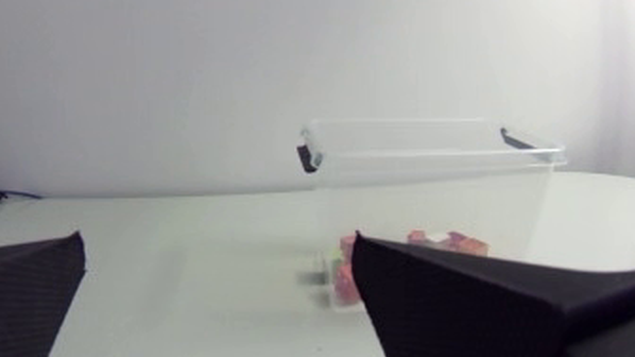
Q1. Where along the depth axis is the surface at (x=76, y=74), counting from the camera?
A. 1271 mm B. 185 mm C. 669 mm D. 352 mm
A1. C.

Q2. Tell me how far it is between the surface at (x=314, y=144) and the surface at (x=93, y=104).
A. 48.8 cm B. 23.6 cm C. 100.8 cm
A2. A.

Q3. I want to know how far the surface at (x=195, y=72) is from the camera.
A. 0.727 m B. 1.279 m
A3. A.

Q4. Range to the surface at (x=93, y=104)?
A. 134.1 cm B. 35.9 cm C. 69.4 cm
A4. C.

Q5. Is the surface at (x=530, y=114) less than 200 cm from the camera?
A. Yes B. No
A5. A.

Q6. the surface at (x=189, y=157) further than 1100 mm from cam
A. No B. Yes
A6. A.

